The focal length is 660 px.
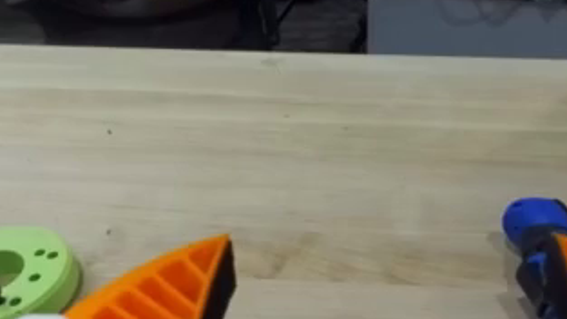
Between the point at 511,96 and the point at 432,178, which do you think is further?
the point at 511,96

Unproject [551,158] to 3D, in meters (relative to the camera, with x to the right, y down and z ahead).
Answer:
(0.205, -0.002, 0.486)

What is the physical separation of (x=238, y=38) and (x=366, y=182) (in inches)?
44.11

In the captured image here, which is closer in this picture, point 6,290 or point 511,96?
point 6,290

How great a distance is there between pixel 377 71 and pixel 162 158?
0.22 meters

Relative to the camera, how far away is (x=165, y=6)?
1503mm

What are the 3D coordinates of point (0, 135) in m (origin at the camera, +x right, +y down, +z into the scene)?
(-0.224, -0.018, 0.579)

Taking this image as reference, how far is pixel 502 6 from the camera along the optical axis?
145.8cm

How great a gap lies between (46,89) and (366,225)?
1.134 ft

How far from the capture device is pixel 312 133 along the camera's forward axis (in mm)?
545

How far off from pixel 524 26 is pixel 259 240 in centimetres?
121.0

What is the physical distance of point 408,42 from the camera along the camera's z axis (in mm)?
1597

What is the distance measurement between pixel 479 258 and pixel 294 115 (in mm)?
224

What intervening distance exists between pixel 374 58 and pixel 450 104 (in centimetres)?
11.1

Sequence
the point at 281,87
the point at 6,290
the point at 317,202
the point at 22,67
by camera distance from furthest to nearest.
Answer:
the point at 22,67, the point at 281,87, the point at 317,202, the point at 6,290

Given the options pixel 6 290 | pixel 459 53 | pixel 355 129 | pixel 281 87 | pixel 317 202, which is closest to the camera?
pixel 6 290

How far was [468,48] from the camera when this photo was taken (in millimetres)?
1539

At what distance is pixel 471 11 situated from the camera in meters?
1.49

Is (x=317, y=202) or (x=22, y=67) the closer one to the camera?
(x=317, y=202)

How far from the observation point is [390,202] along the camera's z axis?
18.15 inches

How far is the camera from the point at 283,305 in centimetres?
38.8

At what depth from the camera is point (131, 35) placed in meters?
1.54

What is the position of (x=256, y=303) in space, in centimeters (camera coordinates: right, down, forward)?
(-1.6, 8.5, 39.2)
